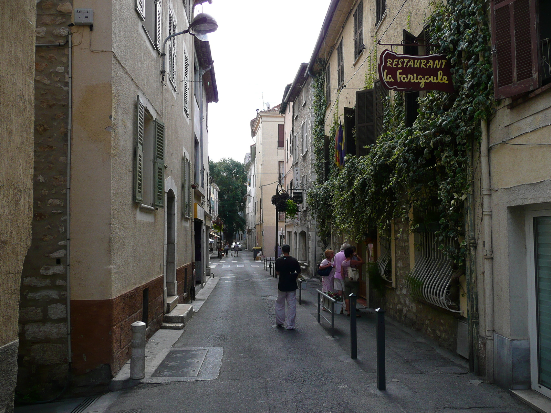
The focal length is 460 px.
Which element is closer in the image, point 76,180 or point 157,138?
point 76,180

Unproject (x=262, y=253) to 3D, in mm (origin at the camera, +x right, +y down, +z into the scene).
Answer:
(-1313, 4813, 47125)

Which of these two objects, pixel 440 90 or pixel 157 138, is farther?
pixel 157 138

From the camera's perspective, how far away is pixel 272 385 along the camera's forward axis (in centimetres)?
580

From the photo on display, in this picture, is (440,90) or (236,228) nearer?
(440,90)

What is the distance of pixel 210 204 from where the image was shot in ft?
92.2

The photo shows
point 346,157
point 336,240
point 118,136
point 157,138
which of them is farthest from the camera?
point 336,240

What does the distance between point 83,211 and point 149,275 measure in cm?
279

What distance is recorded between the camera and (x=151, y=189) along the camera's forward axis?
27.5ft

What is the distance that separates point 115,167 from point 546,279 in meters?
5.40

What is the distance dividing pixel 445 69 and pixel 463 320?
364cm

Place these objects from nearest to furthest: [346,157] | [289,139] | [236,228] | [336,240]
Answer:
[346,157] → [336,240] → [289,139] → [236,228]

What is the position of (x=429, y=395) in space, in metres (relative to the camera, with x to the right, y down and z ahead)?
(1.79, 2.19, 5.37)

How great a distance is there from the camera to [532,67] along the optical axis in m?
5.00

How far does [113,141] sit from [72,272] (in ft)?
5.76

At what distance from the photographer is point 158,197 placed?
876 cm

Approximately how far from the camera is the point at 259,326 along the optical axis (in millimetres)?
9891

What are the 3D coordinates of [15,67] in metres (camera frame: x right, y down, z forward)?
(-2.21, -1.18, 3.94)

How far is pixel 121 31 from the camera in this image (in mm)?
6500

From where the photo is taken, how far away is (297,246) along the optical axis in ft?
92.5

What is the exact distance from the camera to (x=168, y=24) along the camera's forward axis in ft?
34.1

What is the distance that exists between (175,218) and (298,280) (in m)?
4.28

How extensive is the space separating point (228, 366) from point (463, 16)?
594 cm
